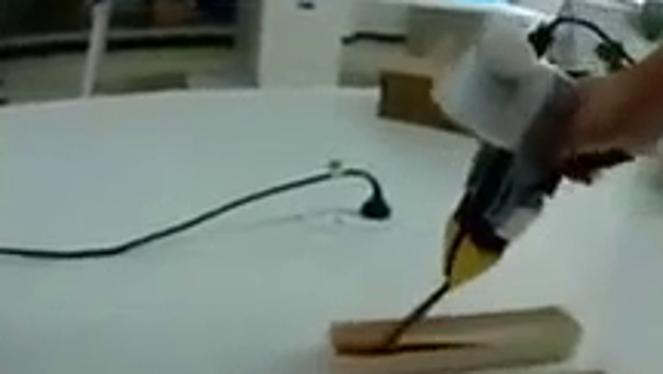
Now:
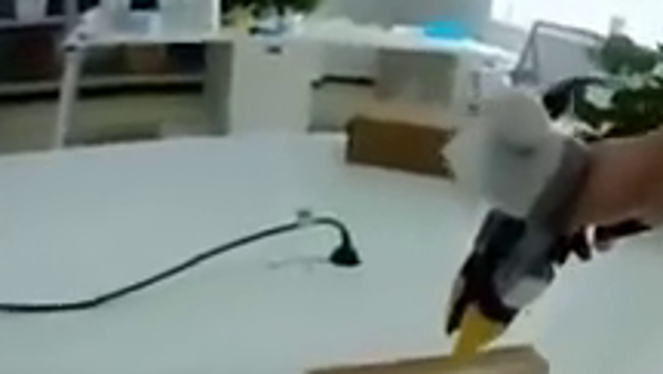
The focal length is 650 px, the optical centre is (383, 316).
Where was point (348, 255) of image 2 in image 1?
[378, 208]
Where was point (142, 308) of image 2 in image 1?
[165, 256]
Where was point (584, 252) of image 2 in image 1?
moved
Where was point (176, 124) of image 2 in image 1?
[205, 75]
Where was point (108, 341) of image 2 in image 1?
[129, 290]
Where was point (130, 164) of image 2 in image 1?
[157, 113]
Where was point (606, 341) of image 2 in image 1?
[636, 308]
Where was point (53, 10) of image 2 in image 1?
out of view
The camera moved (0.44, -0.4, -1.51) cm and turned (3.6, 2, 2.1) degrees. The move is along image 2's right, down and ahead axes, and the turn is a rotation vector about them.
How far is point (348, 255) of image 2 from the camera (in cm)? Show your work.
In image 1: (378, 208)
Lens distortion: small
With the camera's turn undone = (378, 208) rotated by (-3.6, -2, -2.1) degrees = (352, 250)
Disparity in y = 250 - 255 = -5 px, too small to triangulate
Depth by eye ≈ 79.9 cm
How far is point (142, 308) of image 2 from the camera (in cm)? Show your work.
In image 1: (165, 256)
Lens distortion: too large to triangulate
Depth by eye ≈ 66.4 cm
